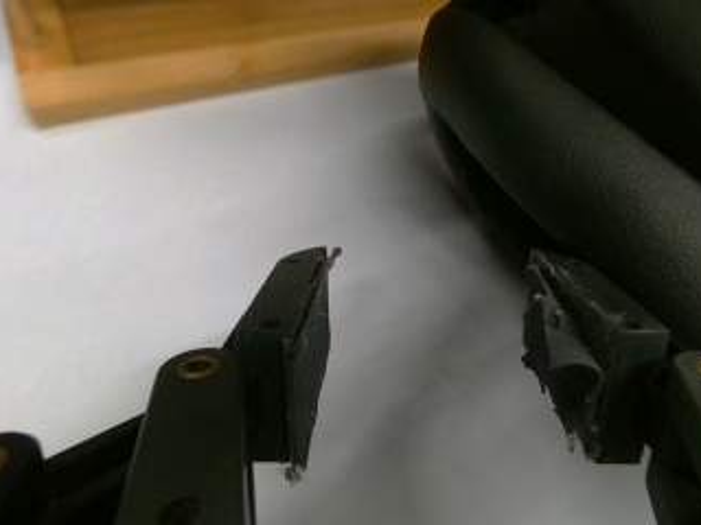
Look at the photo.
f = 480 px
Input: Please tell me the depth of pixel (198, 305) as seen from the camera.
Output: 14.8 centimeters.
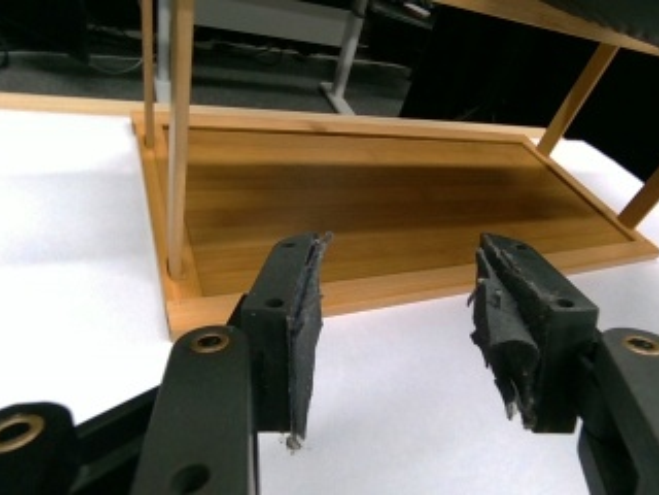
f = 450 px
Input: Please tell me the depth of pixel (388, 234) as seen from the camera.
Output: 34.6 centimeters.
